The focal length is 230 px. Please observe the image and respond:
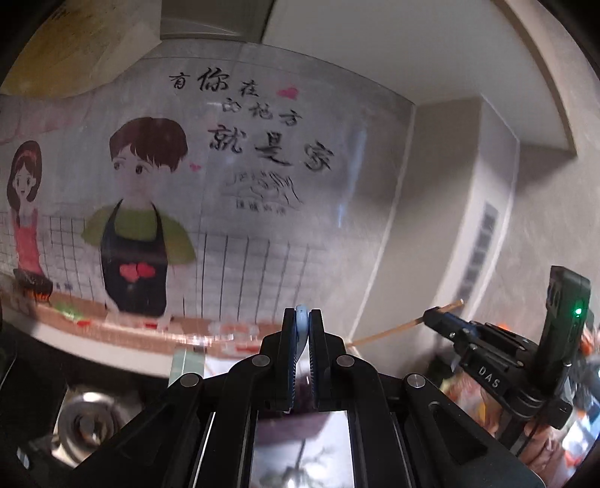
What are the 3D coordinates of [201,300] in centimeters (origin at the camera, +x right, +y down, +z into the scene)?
(-20.9, 9.7, 44.7)

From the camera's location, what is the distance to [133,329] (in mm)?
417

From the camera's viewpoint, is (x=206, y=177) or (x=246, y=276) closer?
(x=206, y=177)

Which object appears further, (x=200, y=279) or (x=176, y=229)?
(x=200, y=279)

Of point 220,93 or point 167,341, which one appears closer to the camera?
point 220,93

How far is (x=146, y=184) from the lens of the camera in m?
0.336

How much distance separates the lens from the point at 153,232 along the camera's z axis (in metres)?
0.371

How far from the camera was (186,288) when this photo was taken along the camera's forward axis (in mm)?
428

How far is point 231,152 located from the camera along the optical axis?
364mm

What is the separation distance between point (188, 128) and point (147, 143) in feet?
0.272

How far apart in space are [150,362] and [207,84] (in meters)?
0.592

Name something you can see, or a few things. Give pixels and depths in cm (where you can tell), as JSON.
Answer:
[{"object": "cartoon-decorated wall", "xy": [224, 187], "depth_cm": 38.3}, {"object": "blue spoon", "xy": [302, 310]}, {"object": "gas burner", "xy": [86, 424]}]

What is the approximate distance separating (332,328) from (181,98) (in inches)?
24.24

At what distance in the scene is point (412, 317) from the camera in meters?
0.407

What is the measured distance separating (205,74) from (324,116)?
23.9cm

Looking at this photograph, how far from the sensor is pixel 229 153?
36.4cm

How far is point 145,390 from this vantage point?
33.2cm

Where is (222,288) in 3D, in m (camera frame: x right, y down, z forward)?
(-0.162, 0.072, 0.451)
